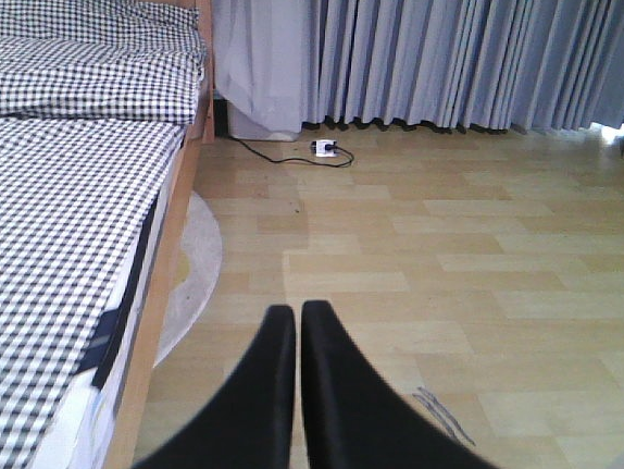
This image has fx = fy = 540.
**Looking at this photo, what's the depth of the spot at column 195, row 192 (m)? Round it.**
2.1 meters

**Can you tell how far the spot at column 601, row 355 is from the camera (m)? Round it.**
1.5 meters

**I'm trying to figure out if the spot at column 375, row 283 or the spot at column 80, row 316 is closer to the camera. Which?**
the spot at column 80, row 316

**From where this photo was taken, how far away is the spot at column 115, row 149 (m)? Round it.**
1.2 meters

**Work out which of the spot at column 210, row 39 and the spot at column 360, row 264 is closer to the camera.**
the spot at column 360, row 264

